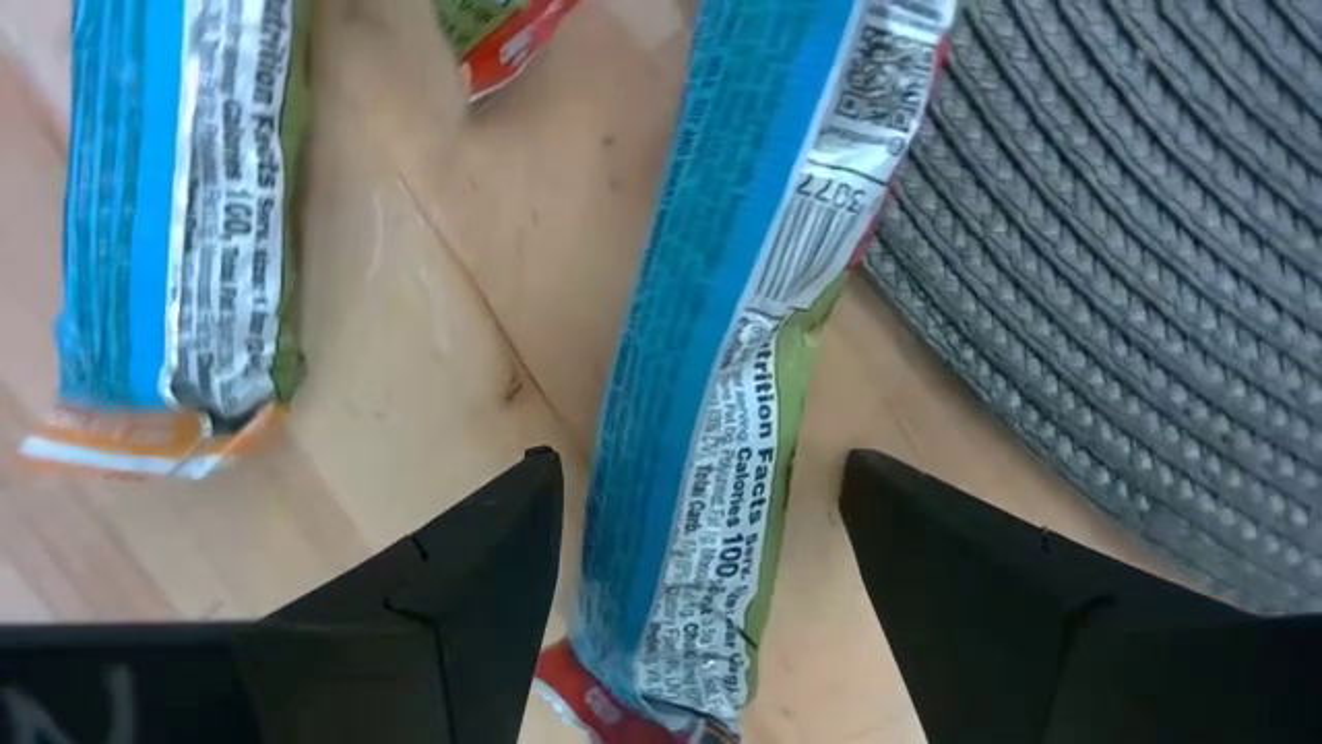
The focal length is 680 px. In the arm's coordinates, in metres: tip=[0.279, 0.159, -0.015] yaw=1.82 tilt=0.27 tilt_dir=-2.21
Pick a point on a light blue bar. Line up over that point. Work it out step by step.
Light blue bar: pixel (713, 393)
Spot straight below the gripper: (724, 485)
Gap right in the picture ≈ 0.000 m
Gap up in the picture ≈ 0.019 m
Picture right, in the arm's axes = (cos(yaw), sin(yaw)) = (cos(1.82), sin(1.82)) = (-0.247, 0.969)
Picture up, in the arm's axes = (-sin(yaw), cos(yaw)) = (-0.969, -0.247)
Move = gap right · picture right + gap up · picture up = 0.000 · (-0.247, 0.969) + 0.019 · (-0.969, -0.247) = (-0.018, -0.005) m
New position = tip + move = (0.279, 0.159) + (-0.018, -0.005) = (0.261, 0.154) m
Length of the move = √((-0.018)² + (-0.005)²) = 0.019 m
Lined up before the move (within 0.02 m)? 0.019 < 0.02, so yes
